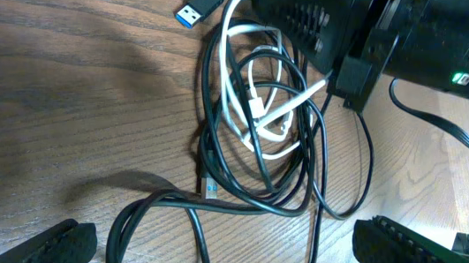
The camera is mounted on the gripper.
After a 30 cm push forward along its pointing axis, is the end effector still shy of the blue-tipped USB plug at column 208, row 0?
no
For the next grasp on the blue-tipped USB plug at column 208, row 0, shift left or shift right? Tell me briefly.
For the blue-tipped USB plug at column 208, row 0, it's left.
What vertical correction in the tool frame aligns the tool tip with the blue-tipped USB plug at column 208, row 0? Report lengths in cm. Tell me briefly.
Shift 6.7 cm up to line up.
